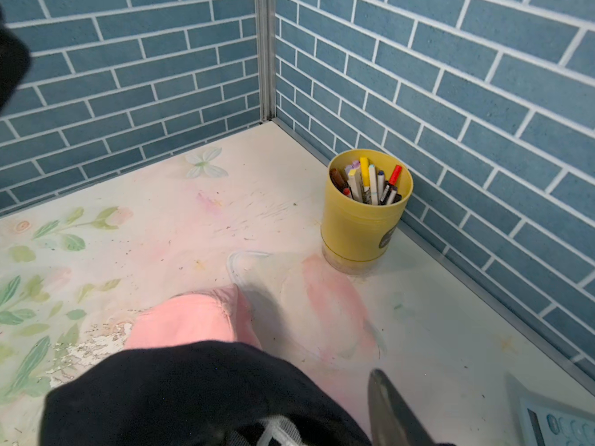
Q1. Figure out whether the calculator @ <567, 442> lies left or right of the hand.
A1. Right, that's it.

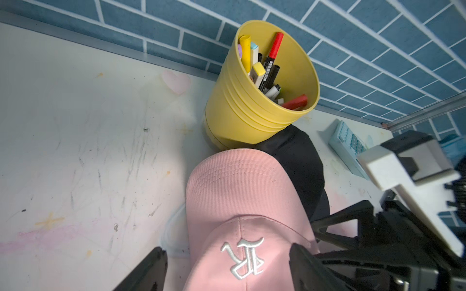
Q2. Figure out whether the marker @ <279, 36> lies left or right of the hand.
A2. Right, that's it.

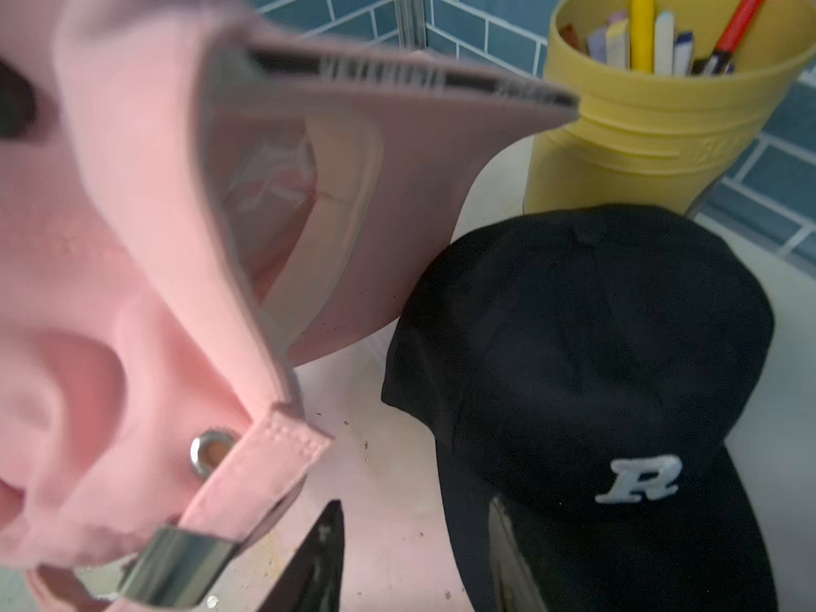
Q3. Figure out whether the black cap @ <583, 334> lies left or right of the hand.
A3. Right, that's it.

